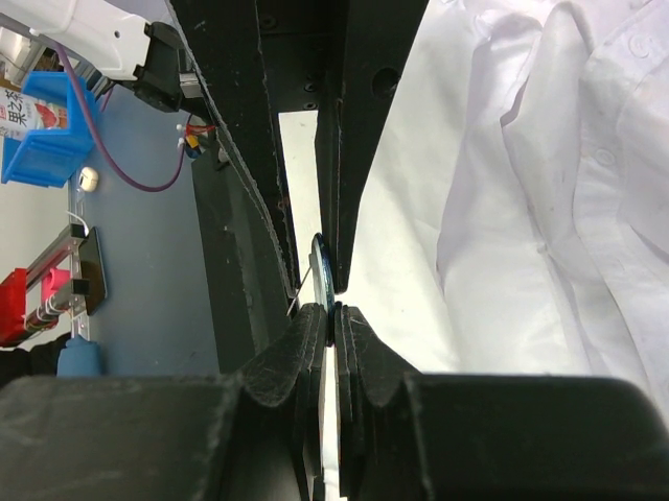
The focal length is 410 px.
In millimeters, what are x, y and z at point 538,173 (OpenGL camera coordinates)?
(126, 46, -249)

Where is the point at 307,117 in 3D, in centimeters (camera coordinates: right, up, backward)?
(-2.8, 15.3, -47.6)

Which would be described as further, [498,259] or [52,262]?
[52,262]

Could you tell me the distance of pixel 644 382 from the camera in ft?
0.82

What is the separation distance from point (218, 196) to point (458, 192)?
37.0cm

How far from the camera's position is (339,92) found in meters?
0.12

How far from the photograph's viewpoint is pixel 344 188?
0.14m

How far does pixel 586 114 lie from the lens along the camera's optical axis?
0.736ft

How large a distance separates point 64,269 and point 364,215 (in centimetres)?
77.7

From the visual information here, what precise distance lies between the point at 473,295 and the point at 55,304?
85.9 centimetres

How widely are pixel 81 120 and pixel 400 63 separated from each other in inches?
35.40

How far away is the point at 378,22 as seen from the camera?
0.346ft

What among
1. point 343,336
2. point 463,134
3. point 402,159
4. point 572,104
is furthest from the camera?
point 402,159

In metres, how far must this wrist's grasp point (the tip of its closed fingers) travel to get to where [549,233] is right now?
0.18

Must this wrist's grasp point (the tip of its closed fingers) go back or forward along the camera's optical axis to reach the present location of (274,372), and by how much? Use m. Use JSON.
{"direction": "back", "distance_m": 0.066}

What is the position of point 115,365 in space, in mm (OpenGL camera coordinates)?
(-360, -194, -678)

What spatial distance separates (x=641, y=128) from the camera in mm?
196

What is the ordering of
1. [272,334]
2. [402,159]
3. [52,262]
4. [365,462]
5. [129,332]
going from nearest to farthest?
[365,462] < [402,159] < [272,334] < [129,332] < [52,262]

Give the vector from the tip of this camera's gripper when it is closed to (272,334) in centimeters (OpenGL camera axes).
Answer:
(-6.4, -7.7, -31.3)

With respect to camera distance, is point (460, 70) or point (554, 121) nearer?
point (554, 121)

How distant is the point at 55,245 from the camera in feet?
2.88

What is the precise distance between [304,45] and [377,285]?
0.28 meters

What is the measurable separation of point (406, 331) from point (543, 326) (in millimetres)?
115

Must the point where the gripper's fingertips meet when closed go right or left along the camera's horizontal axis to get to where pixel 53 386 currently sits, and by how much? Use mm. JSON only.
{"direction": "left", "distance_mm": 20}

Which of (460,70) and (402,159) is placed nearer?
(460,70)

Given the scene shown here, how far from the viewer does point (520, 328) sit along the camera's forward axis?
0.931ft

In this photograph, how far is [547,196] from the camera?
25.2 centimetres
